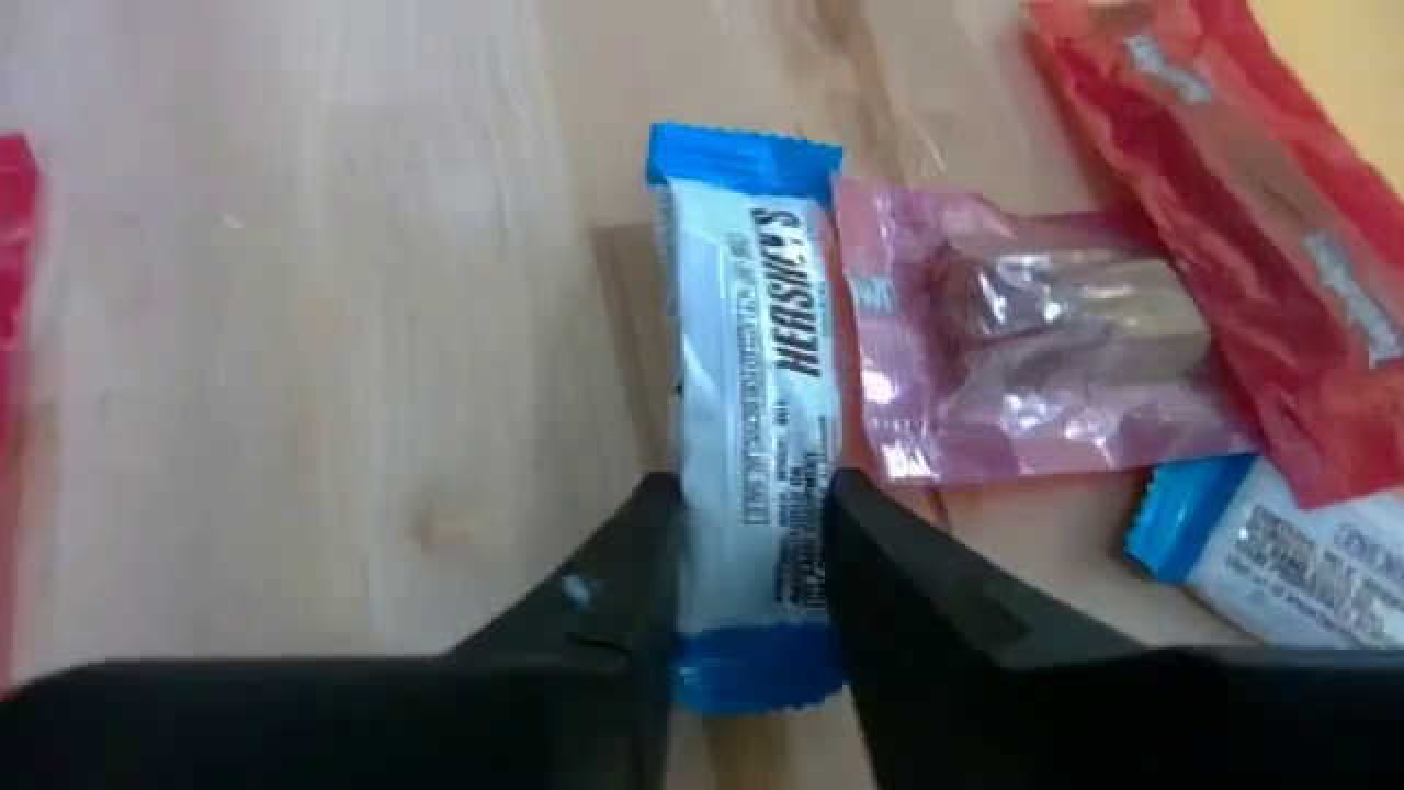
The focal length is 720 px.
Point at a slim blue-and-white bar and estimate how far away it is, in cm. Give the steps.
Position in the image: (746, 376)
Opposite edges: (744, 132), (749, 711)
Apparent size = √((749 - 744)² + (711 - 132)²) = 579 px
True size ≈ 8.4 cm
Distance from the camera = focal length · true size / apparent size = 720 · 8.4 / 579 = 10.4 cm
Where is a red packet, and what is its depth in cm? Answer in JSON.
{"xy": [1229, 198], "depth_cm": 11.2}
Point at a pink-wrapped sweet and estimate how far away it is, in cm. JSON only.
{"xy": [1032, 360], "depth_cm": 10.6}
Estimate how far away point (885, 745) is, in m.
0.083
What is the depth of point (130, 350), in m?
0.105
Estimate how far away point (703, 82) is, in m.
0.129
